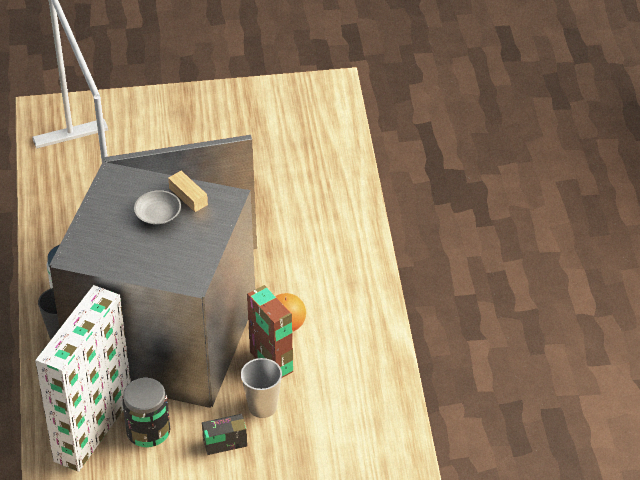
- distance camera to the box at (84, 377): 337 centimetres
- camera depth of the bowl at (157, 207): 352 centimetres
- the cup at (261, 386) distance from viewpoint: 359 centimetres
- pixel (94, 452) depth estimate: 352 centimetres
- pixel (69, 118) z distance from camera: 406 centimetres
